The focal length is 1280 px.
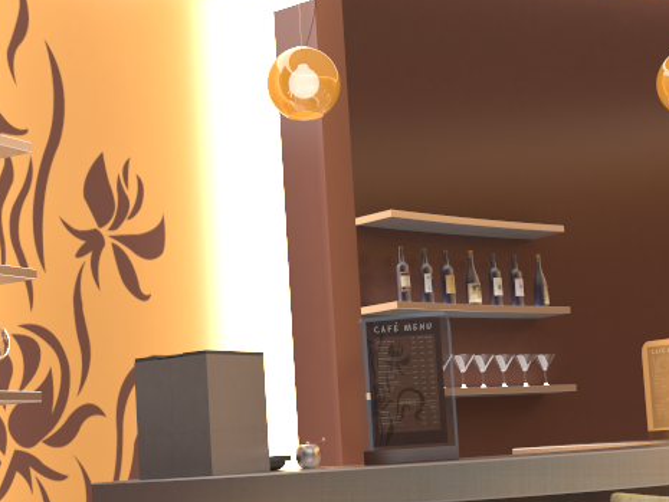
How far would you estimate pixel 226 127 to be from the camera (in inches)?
269

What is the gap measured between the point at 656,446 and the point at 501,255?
3.58 m

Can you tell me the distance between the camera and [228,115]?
22.5ft

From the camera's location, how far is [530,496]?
322cm

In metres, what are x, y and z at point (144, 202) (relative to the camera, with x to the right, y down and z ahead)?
(-0.92, -0.24, 6.30)

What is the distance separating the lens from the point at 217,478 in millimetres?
3284

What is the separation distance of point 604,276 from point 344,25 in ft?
7.10

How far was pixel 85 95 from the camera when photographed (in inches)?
241

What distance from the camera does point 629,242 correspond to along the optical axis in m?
7.48

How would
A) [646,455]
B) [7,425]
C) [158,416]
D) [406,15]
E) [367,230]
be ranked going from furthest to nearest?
[406,15] > [367,230] > [7,425] > [158,416] > [646,455]

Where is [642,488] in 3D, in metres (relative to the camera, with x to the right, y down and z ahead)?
(0.81, 0.63, 3.31)

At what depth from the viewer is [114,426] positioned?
594cm

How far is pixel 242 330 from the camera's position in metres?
6.70

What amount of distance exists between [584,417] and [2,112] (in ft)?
11.6

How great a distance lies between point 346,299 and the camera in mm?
6350

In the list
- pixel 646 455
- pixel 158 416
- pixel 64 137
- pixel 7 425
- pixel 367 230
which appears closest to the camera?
pixel 646 455

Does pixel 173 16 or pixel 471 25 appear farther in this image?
pixel 471 25

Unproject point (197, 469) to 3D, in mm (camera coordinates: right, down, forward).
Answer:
(-370, 593, 3446)

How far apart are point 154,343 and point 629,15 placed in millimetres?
3605

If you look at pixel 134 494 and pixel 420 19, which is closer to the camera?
pixel 134 494

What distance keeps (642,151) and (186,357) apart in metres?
4.79

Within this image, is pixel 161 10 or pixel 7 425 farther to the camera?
pixel 161 10

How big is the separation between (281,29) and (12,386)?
3148 millimetres
